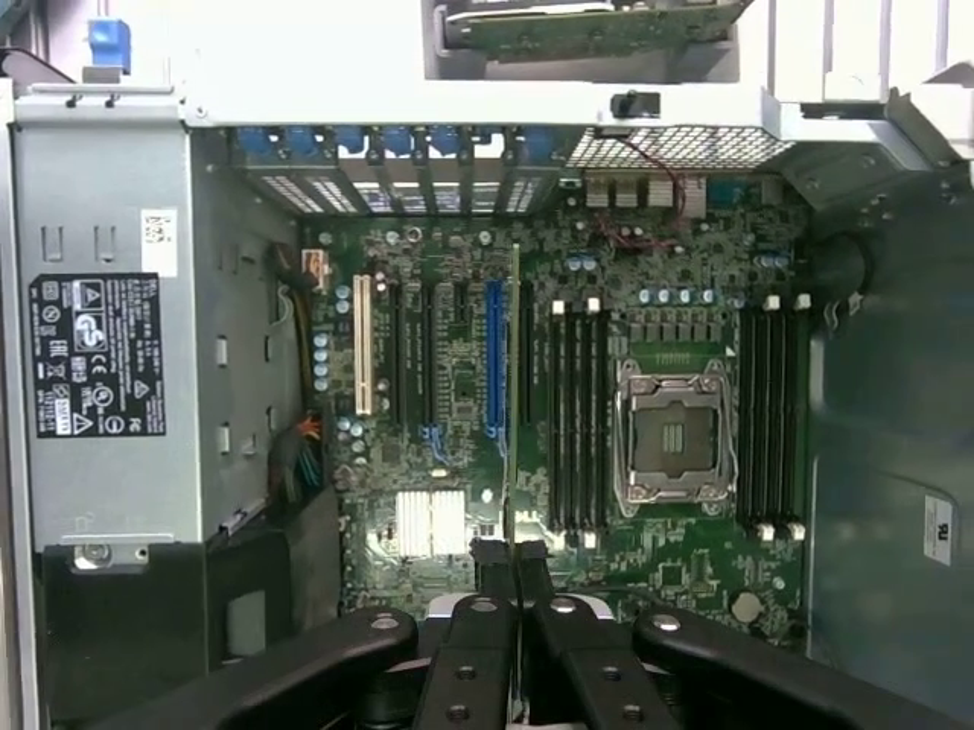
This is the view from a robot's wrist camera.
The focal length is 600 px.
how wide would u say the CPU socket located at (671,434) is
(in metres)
0.078 metres
